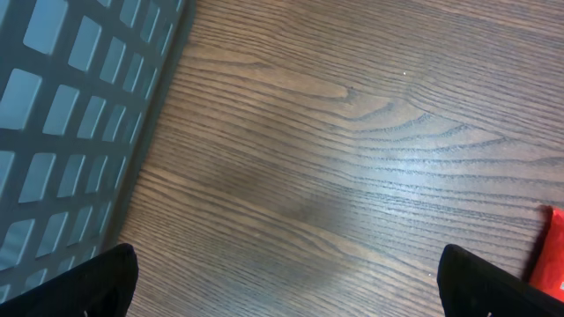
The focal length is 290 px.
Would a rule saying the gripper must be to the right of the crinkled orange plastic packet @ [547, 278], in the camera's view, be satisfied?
no
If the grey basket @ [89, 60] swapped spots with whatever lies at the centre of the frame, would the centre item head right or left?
left
